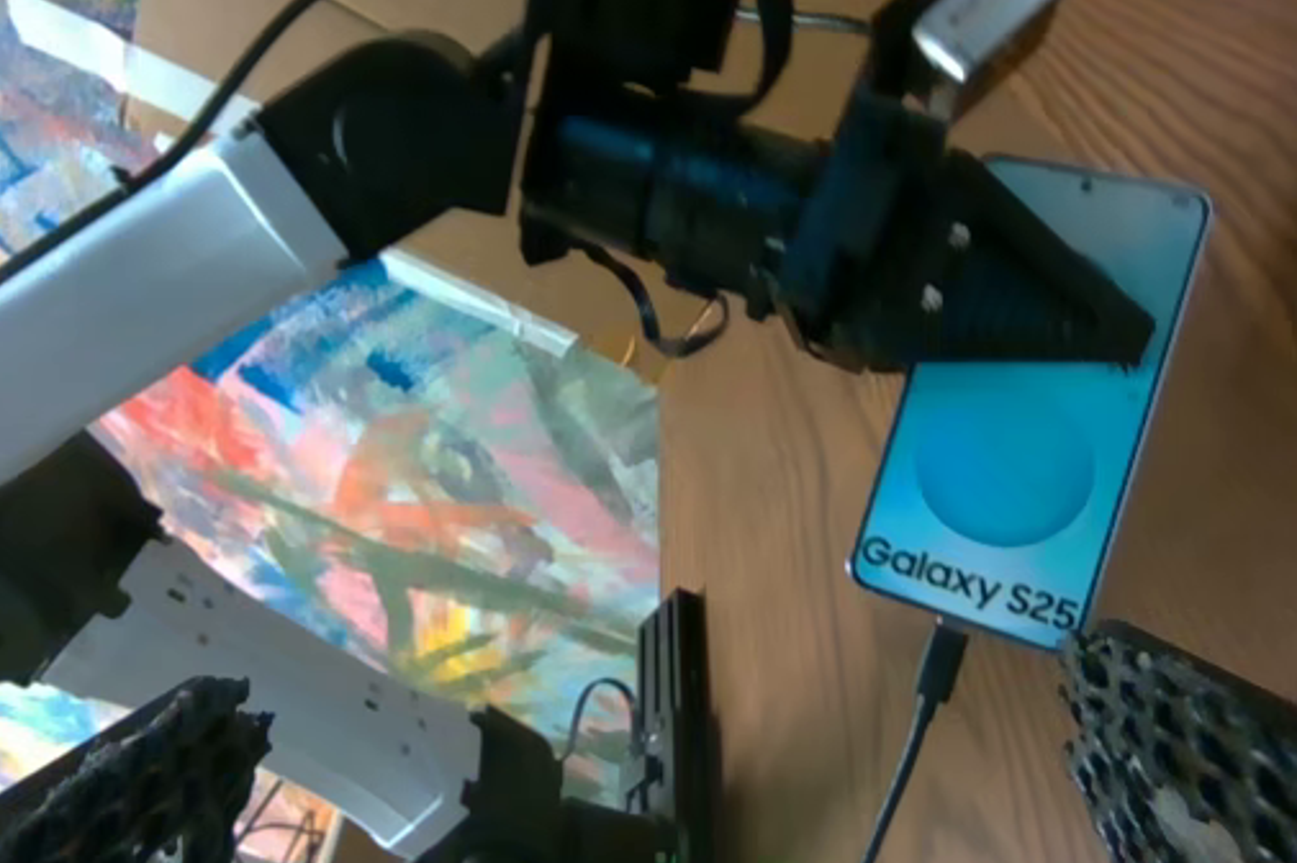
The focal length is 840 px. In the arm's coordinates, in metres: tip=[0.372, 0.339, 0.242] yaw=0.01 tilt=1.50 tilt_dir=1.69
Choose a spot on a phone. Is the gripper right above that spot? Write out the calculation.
Phone: pixel (1013, 448)
Where the gripper would land: below the image
Error right in the image ≈ 0.011 m
Error up in the image ≈ 0.144 m
Image right, in the arm's axes = (cos(yaw), sin(yaw)) = (cos(0.01), sin(0.01)) = (1.000, 0.010)
Image up, in the arm's axes = (-sin(yaw), cos(yaw)) = (-0.010, 1.000)
Move = error right × image right + error up × image up = 0.011 × (1.000, 0.010) + 0.144 × (-0.010, 1.000) = (0.010, 0.144) m
New position = tip + move = (0.372, 0.339) + (0.010, 0.144) = (0.382, 0.483) m
Length of the move = √(0.010² + 0.144²) = 0.144 m
Lined up (within 0.02 m)? 0.144 ≥ 0.02, so no
